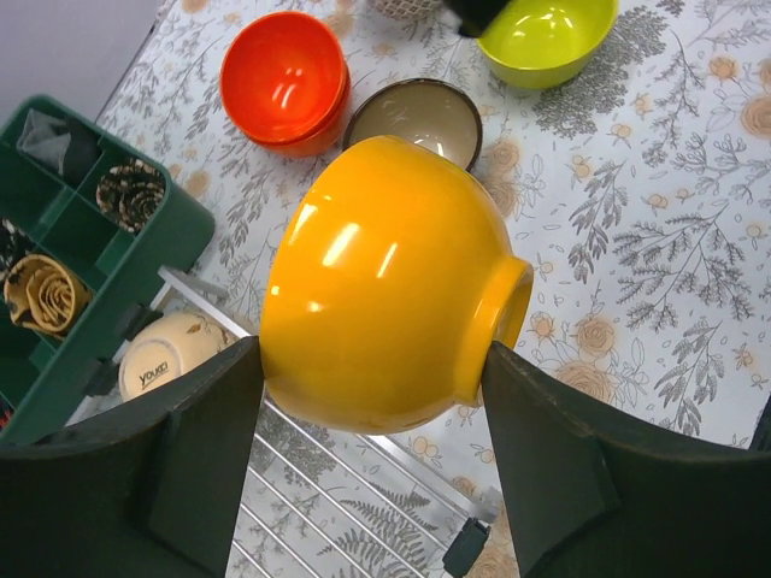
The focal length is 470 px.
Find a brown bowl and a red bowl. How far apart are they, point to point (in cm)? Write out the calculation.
Brown bowl: pixel (424, 111), depth ≈ 39.6 cm
Red bowl: pixel (282, 75), depth ≈ 42.5 cm
Gap across the image ≈ 13.3 cm
Depth gap = 42.5 − 39.6 = 2.9 cm
Total distance = √(gap across the image² + depth gap²) = √(13.3² + 2.9²) = 13.6 cm
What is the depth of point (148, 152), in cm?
52.3
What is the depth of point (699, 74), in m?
0.385
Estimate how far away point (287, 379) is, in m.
0.139
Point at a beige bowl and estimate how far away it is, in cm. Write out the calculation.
Location: (175, 343)
Opposite edges: (119, 375), (215, 322)
Apparent span = √((215 − 119)² + (375 − 322)²) = 110 px
Real span ≈ 7.3 cm
Distance from the camera = focal length × real span ÷ apparent span = 470 × 7.3 ÷ 110 = 31.2 cm
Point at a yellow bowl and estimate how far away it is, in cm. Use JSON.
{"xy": [398, 279], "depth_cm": 12.7}
